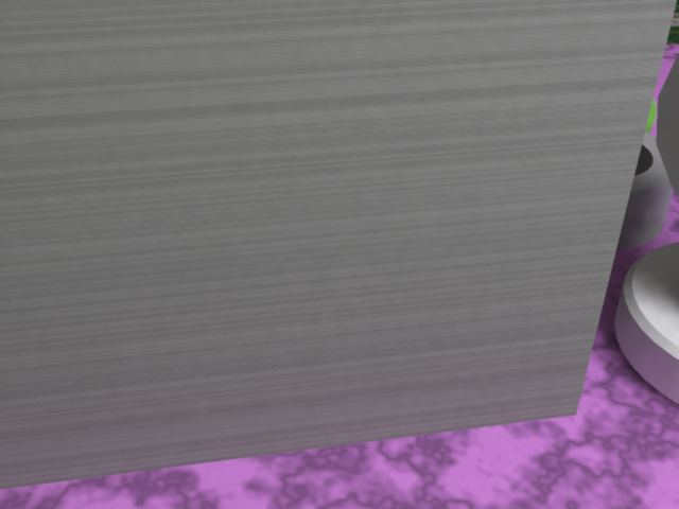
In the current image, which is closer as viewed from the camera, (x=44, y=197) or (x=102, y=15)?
(x=102, y=15)

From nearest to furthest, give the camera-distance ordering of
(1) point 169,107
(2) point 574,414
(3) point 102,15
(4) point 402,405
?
(3) point 102,15
(1) point 169,107
(4) point 402,405
(2) point 574,414

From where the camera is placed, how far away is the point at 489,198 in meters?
0.355

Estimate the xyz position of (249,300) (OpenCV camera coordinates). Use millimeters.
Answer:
(-40, 20, 363)

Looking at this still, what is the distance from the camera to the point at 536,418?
0.442 metres

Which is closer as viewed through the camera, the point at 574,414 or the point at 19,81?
the point at 19,81

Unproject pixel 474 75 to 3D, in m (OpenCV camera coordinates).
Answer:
(0.053, -0.070, 0.321)

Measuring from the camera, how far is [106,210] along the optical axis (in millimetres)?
326

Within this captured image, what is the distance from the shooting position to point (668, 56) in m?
0.880

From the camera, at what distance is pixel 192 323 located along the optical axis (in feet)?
1.198

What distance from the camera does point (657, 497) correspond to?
0.401m

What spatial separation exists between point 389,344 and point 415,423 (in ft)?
0.193

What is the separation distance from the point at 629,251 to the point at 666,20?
0.279m

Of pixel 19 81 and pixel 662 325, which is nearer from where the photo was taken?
pixel 19 81

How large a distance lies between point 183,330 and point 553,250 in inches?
6.76

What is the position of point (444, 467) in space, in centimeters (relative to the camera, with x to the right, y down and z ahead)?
(5.3, 10.7, 41.6)

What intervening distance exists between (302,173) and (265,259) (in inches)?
1.72

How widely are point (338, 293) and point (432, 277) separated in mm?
43

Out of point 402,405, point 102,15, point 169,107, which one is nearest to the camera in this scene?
point 102,15

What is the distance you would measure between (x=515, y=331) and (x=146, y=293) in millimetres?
177

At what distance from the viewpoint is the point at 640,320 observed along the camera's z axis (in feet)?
1.514

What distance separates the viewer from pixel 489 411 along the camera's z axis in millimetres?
432

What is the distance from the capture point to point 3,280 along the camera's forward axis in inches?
13.21
